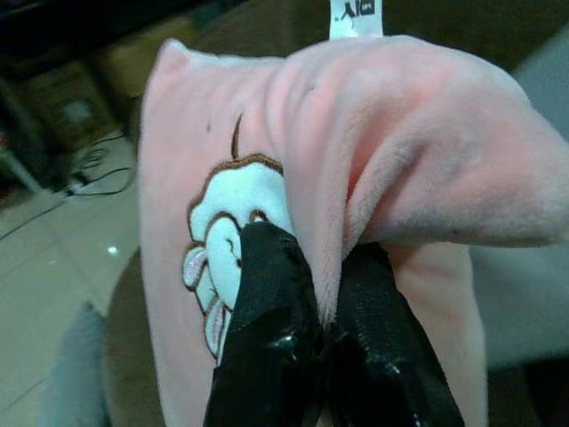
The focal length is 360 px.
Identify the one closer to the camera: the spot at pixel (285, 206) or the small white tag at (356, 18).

The spot at pixel (285, 206)

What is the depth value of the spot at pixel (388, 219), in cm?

~6.9 cm

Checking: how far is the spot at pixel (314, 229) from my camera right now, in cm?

~6.9 cm

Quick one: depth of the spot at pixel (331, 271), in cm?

~6.6 cm

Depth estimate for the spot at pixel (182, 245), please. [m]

~0.161 m

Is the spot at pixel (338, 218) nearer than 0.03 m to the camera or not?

No

